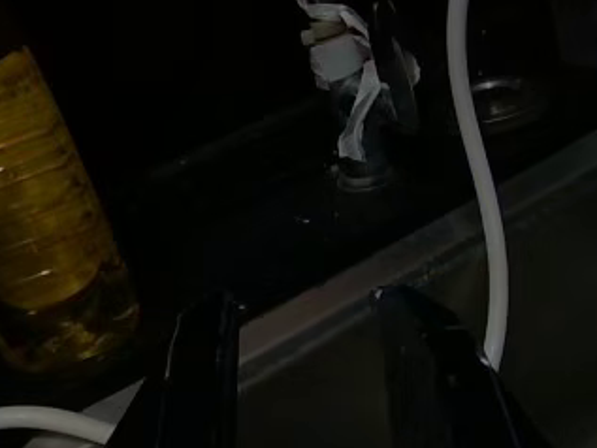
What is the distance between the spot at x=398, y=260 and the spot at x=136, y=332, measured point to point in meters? 0.157
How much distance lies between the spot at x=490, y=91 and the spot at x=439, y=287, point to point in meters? 0.158
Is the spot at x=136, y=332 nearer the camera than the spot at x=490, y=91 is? yep
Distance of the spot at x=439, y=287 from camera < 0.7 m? yep
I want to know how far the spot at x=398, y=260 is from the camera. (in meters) 0.454
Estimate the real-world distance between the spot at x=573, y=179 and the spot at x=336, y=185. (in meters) 0.148
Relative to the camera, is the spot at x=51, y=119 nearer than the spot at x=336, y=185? yep
